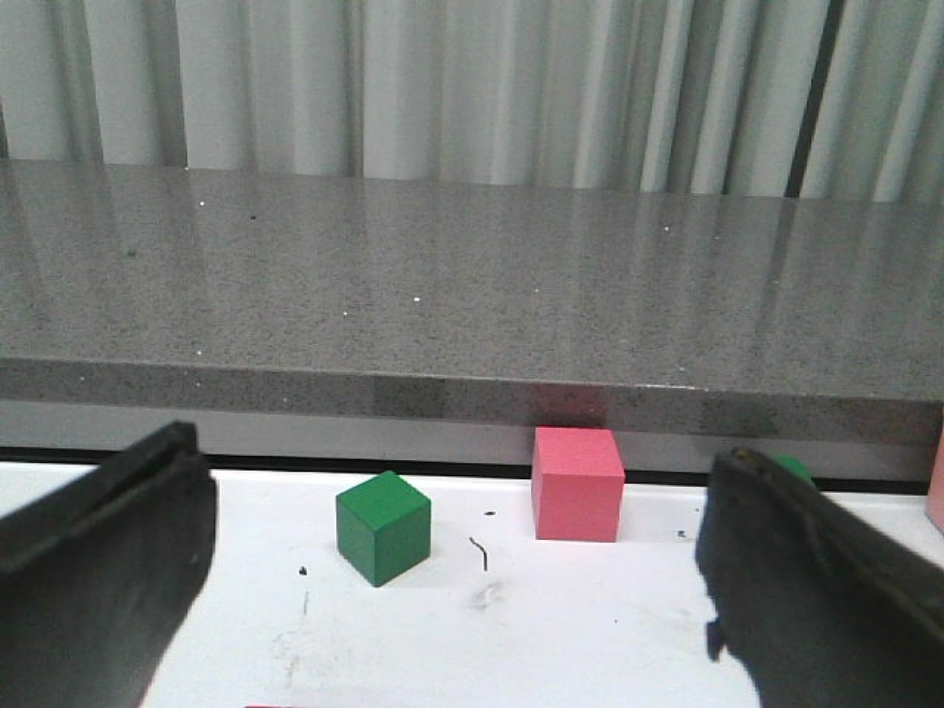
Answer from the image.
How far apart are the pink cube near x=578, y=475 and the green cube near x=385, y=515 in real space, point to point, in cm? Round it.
14cm
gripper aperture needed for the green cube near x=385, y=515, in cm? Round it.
7cm
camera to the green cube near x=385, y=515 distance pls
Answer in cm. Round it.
48cm
